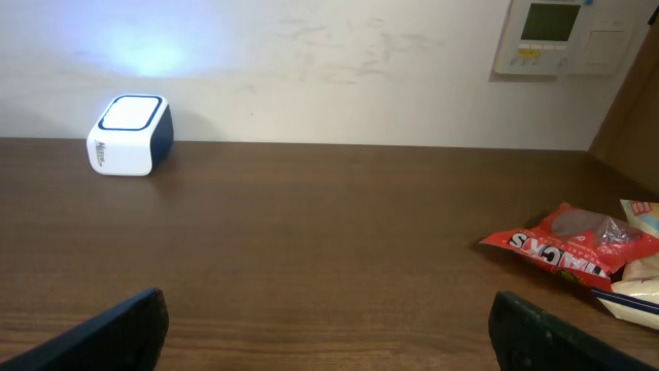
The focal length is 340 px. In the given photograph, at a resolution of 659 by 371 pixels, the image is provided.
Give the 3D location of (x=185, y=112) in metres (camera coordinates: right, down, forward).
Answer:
(-0.255, -0.129, 0.603)

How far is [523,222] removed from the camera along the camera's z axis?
1.442 ft

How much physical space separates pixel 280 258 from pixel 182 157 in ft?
1.000

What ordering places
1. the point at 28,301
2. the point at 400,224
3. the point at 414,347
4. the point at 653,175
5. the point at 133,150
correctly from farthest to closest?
the point at 653,175
the point at 133,150
the point at 400,224
the point at 28,301
the point at 414,347

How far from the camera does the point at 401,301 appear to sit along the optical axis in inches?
12.37

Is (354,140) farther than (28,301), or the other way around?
(354,140)

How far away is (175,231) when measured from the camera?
1.285 ft

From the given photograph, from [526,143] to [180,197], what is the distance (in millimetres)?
646

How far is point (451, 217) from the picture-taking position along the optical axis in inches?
17.29

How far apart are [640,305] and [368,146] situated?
438mm

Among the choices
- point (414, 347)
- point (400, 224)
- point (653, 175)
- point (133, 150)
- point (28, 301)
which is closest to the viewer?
point (414, 347)

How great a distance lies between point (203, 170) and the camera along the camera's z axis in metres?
0.524

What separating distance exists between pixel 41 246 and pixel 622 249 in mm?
594

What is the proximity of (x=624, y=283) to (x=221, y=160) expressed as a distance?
53.0cm

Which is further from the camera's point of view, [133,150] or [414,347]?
[133,150]

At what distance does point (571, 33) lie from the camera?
56.2cm

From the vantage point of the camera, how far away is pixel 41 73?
1.828ft

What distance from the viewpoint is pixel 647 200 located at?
508mm

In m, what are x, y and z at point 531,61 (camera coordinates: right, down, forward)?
(0.361, -0.216, 0.582)

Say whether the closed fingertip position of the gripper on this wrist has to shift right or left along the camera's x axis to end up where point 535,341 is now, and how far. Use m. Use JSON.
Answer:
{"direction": "right", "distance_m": 0.047}

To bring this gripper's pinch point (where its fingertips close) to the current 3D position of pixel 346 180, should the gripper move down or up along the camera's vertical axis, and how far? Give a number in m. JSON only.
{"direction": "up", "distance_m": 0.040}

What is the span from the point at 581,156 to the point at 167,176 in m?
0.755

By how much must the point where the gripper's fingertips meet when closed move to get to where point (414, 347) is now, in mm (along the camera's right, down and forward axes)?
(72, 99, 178)

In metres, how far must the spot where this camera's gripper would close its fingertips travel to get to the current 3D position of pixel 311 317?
0.217

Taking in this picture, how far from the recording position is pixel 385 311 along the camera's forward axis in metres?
0.304

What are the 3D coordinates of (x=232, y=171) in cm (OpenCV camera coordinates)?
(-14.8, -2.0, 52.5)
